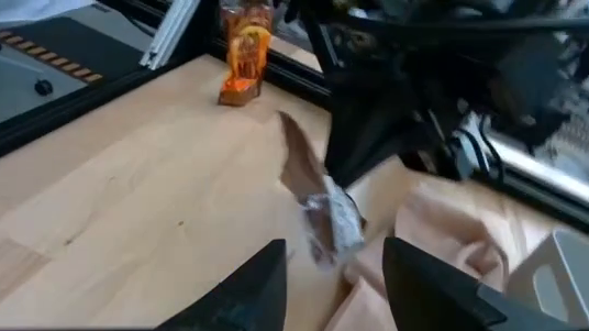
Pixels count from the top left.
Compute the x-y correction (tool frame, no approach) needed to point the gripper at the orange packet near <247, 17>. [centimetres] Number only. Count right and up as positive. -6.6, 10.5
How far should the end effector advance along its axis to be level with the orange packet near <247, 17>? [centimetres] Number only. 32.8
